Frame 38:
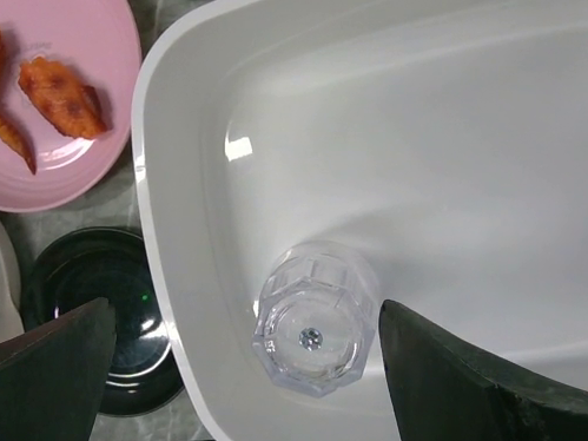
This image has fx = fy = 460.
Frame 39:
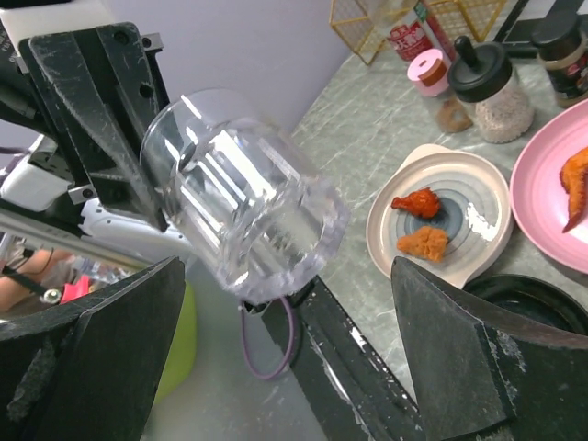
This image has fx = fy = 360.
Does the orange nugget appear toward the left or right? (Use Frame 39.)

right

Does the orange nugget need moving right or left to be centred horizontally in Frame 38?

right

